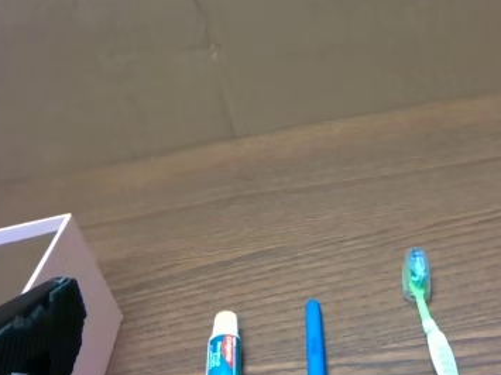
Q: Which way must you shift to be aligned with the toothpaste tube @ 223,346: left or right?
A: Left
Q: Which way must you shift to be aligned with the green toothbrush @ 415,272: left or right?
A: Right
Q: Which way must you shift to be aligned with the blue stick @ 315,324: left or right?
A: Right
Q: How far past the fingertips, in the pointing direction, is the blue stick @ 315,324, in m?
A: About 0.157 metres
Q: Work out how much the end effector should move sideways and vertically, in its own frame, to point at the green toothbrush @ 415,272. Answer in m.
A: 0.085 metres right, 0.151 metres down
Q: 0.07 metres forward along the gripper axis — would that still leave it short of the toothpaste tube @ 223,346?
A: Yes
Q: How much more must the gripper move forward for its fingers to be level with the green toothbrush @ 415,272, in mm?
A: About 184 millimetres
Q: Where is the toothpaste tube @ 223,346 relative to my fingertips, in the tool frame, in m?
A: 0.046 metres left, 0.176 metres down, 0.142 metres forward
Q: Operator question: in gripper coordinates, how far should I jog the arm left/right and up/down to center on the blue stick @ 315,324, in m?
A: 0.014 metres right, 0.172 metres down
